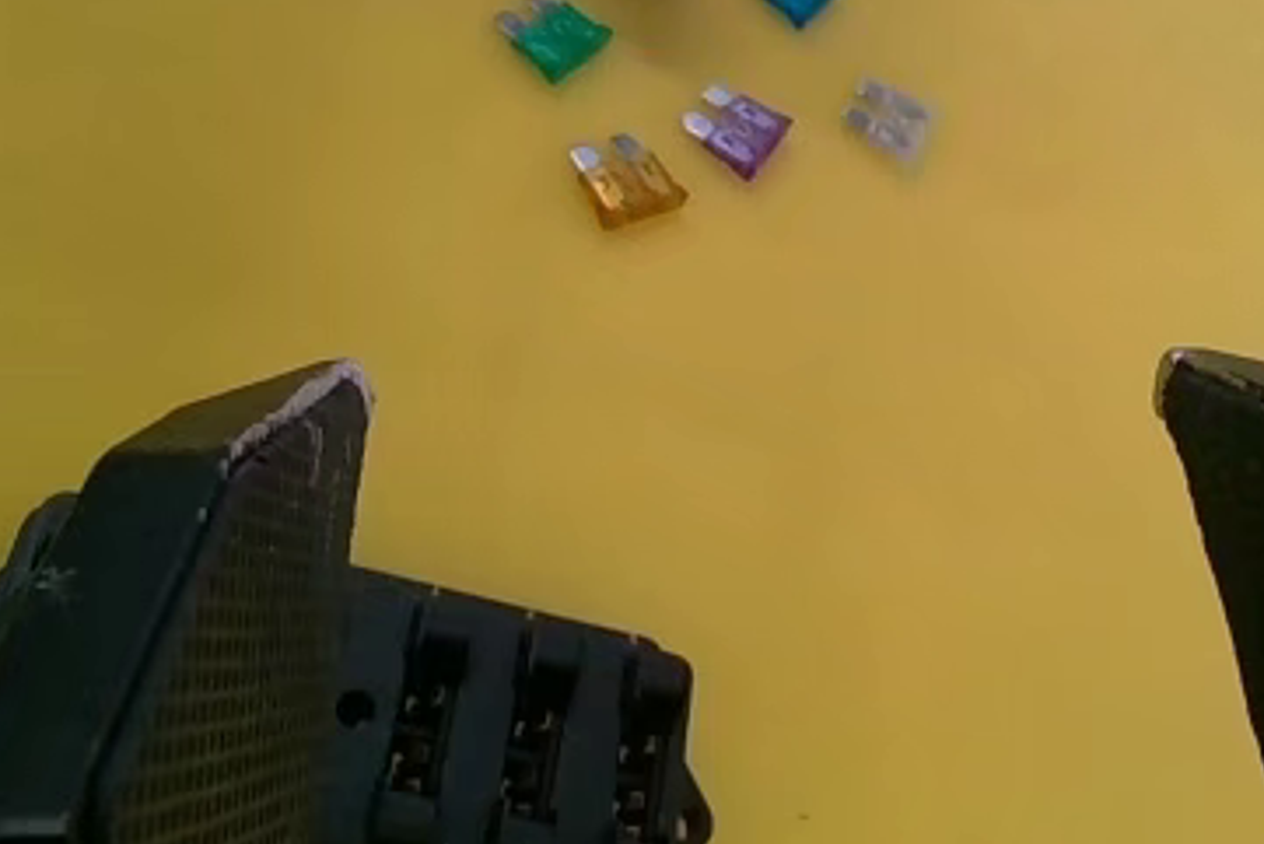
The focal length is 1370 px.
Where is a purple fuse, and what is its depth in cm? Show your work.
Location: (733, 127)
Edge pixels: (701, 100), (771, 152)
Size in the image = sqrt((771 - 701)^2 + (152 - 100)^2) = 87 px
Actual size: about 1.8 cm
Distance = focal length * actual size / size in the image = 1370 * 1.8 / 87 = 28.3 cm
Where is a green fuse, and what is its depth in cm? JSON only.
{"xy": [554, 33], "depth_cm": 26.9}
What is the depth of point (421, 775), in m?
0.17
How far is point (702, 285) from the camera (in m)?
0.26
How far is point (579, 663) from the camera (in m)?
0.18
